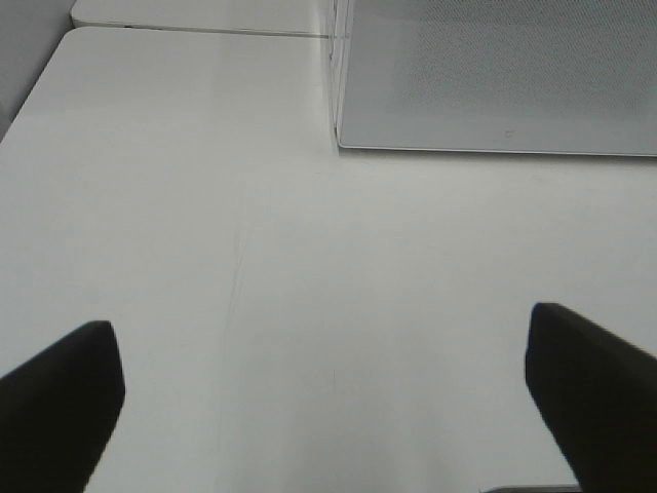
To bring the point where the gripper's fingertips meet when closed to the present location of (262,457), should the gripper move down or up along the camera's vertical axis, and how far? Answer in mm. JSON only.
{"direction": "down", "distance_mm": 125}

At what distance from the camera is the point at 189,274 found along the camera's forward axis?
0.435m

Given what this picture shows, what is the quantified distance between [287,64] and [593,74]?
356 mm

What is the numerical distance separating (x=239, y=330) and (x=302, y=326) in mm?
50

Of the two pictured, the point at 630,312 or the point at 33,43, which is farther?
the point at 33,43

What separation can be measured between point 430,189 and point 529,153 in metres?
0.126

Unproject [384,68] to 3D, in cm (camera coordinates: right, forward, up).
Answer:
(5.3, 46.3, 14.2)

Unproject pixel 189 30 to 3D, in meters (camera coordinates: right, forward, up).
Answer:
(-0.187, 0.695, 0.264)

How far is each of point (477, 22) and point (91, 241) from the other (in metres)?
0.386

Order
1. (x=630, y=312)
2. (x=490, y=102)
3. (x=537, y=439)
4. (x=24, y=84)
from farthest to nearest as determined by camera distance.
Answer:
(x=24, y=84)
(x=490, y=102)
(x=630, y=312)
(x=537, y=439)

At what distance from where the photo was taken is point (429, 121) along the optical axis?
514 millimetres

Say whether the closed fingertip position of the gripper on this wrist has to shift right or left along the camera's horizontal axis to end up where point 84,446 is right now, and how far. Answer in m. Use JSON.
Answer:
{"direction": "left", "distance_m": 0.049}

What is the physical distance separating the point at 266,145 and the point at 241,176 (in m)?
0.054

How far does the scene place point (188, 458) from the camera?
0.339 m

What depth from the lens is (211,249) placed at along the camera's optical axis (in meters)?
0.454

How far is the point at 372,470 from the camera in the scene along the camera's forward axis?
34.1 centimetres

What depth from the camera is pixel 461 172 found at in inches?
21.33

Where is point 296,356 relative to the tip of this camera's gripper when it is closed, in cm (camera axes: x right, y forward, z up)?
(-2.3, 27.1, -7.1)

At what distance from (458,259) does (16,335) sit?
368 millimetres

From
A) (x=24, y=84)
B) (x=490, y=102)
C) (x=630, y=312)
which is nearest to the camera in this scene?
(x=630, y=312)

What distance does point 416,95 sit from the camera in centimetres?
49.1

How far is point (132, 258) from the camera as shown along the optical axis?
0.442 m

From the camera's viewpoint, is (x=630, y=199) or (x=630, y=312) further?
(x=630, y=199)

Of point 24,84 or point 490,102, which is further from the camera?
point 24,84

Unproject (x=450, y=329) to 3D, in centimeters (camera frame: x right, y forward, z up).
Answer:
(10.1, 41.7, -8.6)

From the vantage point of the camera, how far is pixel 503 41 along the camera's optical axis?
45.1 cm

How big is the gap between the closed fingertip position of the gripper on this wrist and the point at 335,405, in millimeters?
267
